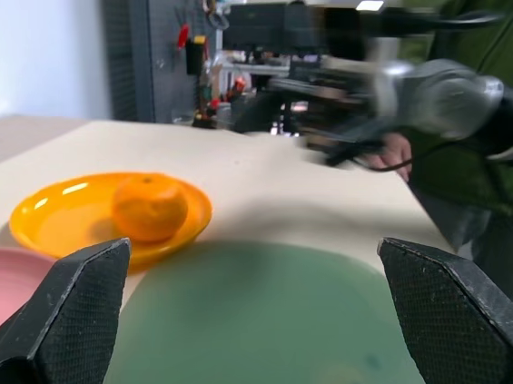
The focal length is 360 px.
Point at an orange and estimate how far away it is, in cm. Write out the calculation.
Position in the image: (151, 204)
Edges: (113, 207), (187, 207)
Size in the image = 187 - 113 = 74 px
Real size ~ 6.9 cm
Depth = focal length * real size / size in the image = 360 * 6.9 / 74 = 33.6 cm
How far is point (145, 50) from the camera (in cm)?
112.5
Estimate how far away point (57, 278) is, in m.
0.071
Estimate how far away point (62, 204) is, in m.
0.406
